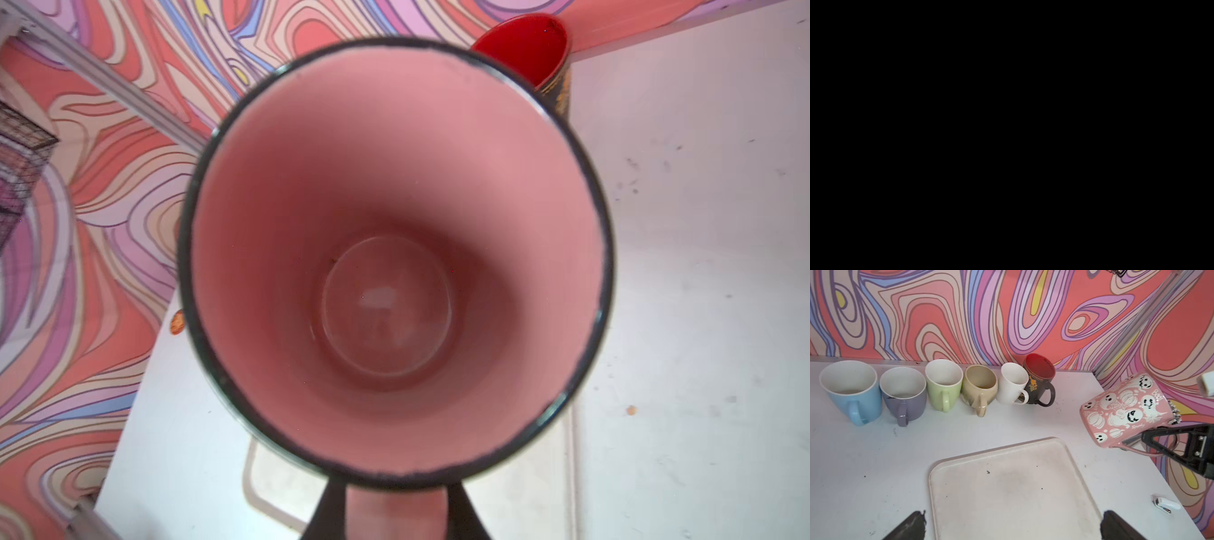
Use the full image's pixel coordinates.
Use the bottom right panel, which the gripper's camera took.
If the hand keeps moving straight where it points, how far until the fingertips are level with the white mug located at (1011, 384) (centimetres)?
40.9
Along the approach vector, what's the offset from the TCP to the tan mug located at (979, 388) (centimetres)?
36.9
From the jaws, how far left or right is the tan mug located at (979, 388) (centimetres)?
left by 7.7
